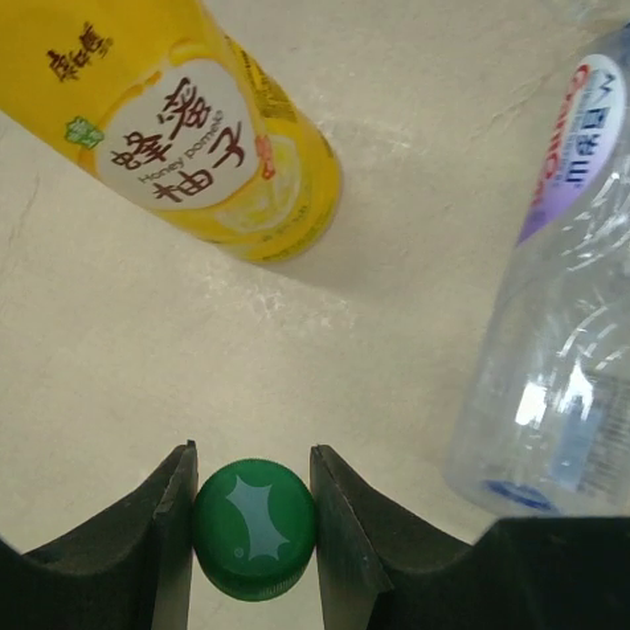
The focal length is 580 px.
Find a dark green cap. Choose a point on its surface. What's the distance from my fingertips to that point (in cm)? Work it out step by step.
Where the fingertips would meet: pixel (255, 466), depth ~ 14.6 cm
Dark green cap: pixel (256, 510), depth ~ 11.4 cm
Ahead = object depth - fingertip depth = 11.4 - 14.6 = -3.2 cm
Right of the fingertips ~ 0.1 cm
Down from the fingertips ~ 0.1 cm
Distance = sqrt(ahead**2 + right**2 + down**2) = sqrt((-3.2)**2 + 0.1**2 + 0.1**2) = 3.2 cm
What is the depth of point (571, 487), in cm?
18.1
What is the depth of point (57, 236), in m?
0.31
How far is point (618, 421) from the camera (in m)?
0.18
